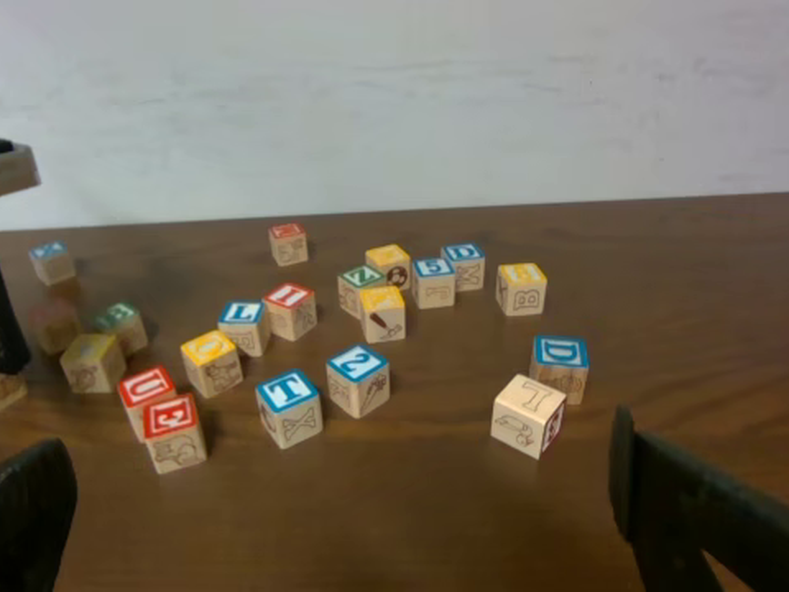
Q: Suppose the green-faced cube at x=364, y=278 was accidentally set down in the pale yellow-faced wooden cube at x=528, y=403's spot. To return it, should it go left or right in this view?
A: Left.
Q: When shrinking the frame from the right edge only, which survives the crop longest, the pale yellow-faced wooden cube at x=528, y=403 or the green-faced cube at x=364, y=278?
A: The green-faced cube.
